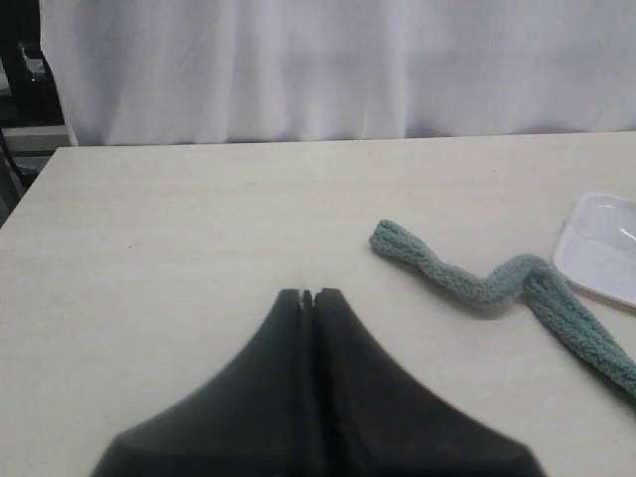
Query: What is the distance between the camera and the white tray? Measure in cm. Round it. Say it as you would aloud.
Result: Forty-seven centimetres
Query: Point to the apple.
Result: Apple not found
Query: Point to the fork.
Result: No fork in view
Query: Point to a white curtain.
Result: (328,71)
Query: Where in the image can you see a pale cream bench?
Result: (178,218)
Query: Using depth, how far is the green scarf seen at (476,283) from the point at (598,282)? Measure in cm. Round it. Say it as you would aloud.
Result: Twelve centimetres
